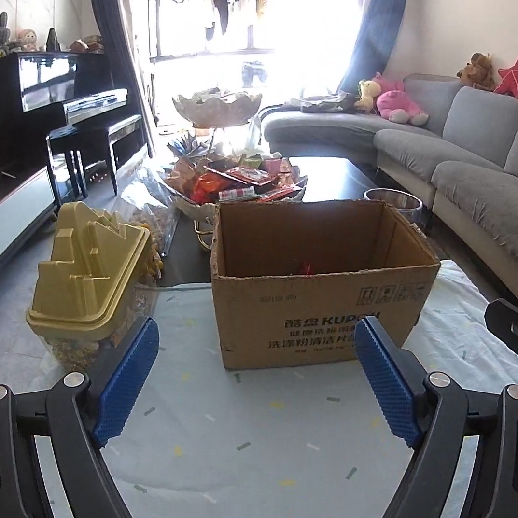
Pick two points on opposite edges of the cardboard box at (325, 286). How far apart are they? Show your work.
Real size ≈ 20.3 cm
Edge pixels: (323, 201), (327, 362)
Apparent size = √((327 - 323)² + (362 - 201)²) = 161 px
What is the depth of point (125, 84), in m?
2.19
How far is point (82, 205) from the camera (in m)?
0.31
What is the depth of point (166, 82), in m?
3.60
